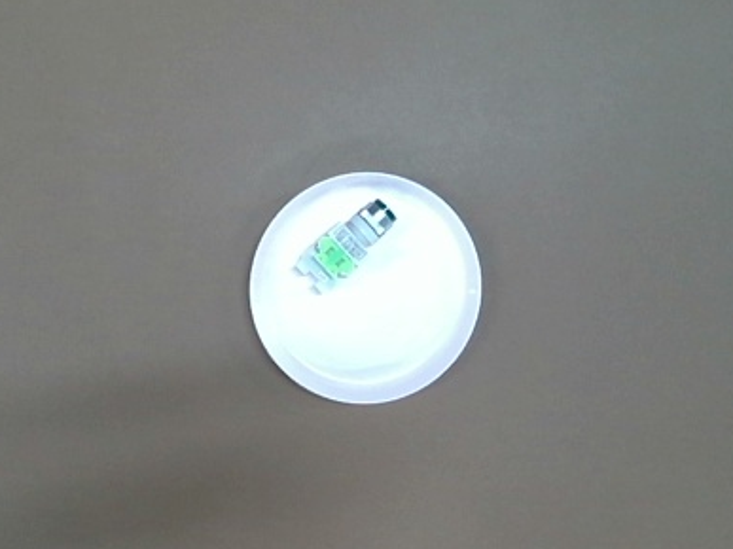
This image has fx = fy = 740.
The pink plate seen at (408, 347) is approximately 18.6 cm in width.
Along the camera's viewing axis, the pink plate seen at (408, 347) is 60.6 cm out.
